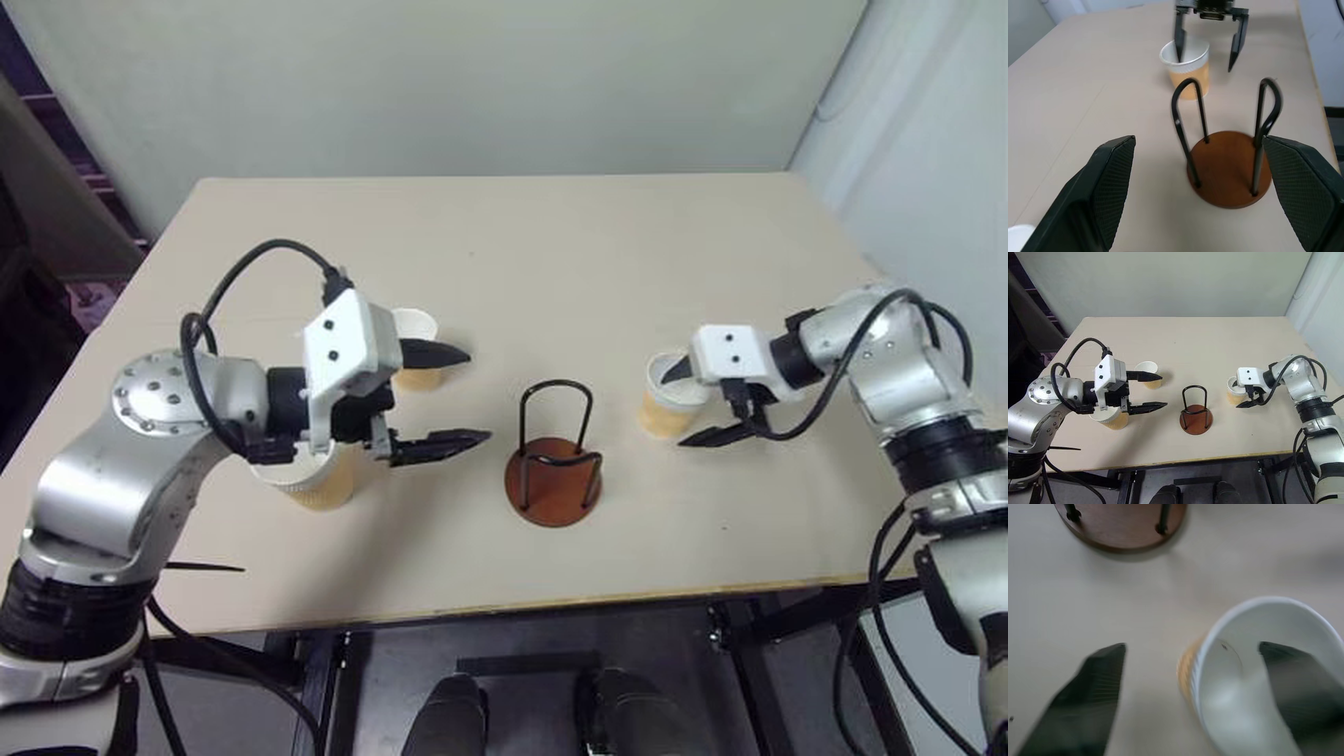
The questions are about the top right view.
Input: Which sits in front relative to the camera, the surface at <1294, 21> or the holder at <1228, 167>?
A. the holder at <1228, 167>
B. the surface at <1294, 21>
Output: A. the holder at <1228, 167>
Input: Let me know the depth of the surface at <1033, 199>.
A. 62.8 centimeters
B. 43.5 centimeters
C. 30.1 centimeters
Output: C. 30.1 centimeters
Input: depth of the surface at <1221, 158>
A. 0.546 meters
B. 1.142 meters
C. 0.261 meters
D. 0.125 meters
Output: C. 0.261 meters
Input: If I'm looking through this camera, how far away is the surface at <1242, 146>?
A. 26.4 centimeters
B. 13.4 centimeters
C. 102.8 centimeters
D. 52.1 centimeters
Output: A. 26.4 centimeters
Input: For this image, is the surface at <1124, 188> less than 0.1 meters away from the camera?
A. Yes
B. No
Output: A. Yes
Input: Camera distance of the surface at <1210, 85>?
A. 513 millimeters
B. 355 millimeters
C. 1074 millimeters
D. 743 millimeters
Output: B. 355 millimeters
